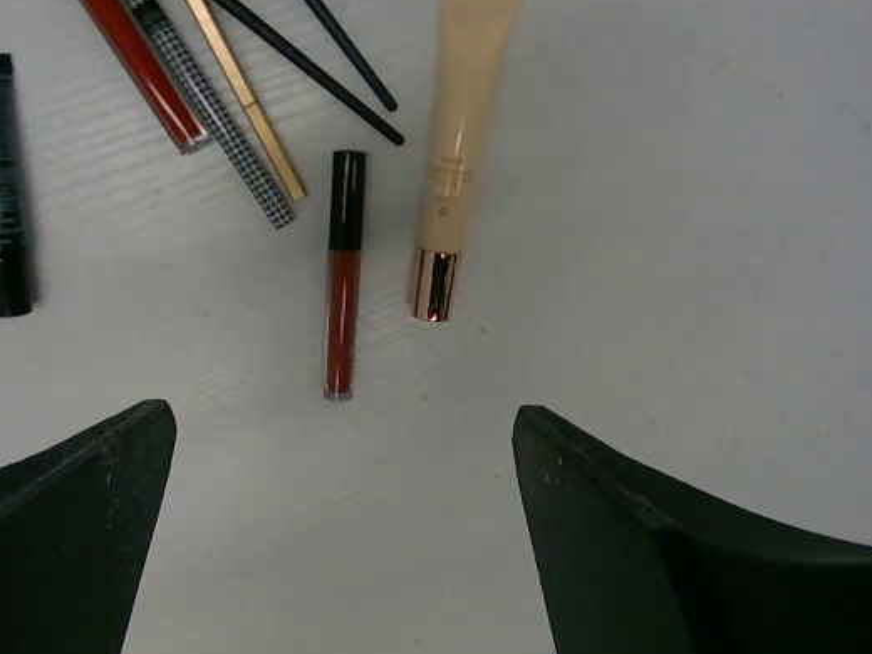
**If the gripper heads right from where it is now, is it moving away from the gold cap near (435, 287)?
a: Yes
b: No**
b

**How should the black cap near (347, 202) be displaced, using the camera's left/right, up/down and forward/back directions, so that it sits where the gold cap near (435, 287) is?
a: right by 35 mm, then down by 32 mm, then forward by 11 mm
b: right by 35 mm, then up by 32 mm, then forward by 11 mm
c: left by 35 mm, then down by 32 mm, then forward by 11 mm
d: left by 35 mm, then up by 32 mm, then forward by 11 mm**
a

